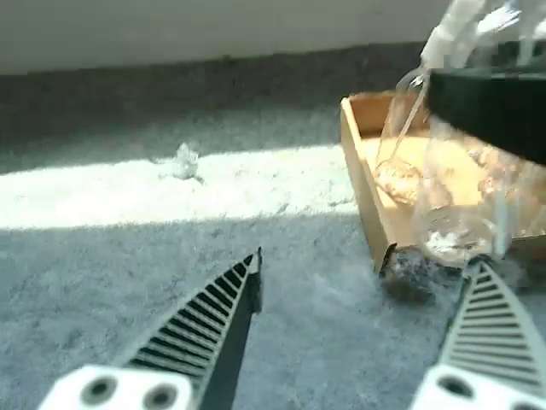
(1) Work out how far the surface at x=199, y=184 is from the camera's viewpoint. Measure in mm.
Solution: 339
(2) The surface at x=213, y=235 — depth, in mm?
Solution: 307
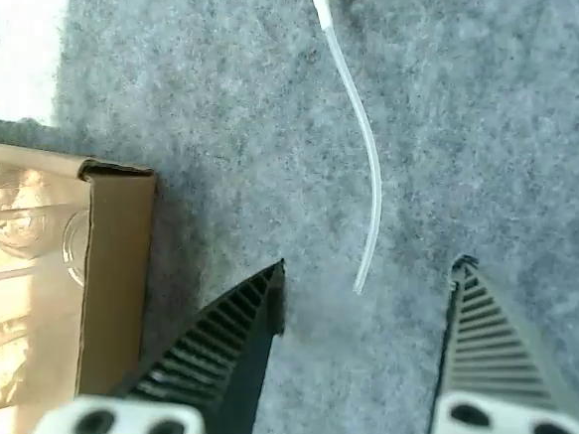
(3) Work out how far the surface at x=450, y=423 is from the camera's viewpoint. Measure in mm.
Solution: 71
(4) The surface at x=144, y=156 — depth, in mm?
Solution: 181
